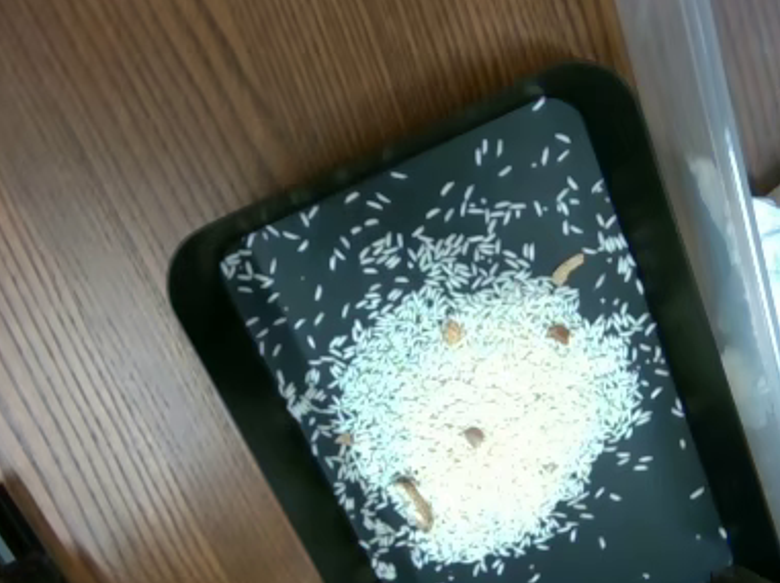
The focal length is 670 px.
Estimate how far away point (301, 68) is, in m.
0.270
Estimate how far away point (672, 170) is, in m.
0.249
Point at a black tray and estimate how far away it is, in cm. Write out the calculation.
Pixel: (639, 577)
Edge pixels: (293, 521), (708, 332)
Span in the image = sqrt((708 - 293)**2 + (521 - 332)**2) = 456 px
Real span ~ 20.9 cm
Distance from the camera = focal length * real span / span in the image = 670 * 20.9 / 456 = 30.7 cm
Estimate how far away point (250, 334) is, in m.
0.304
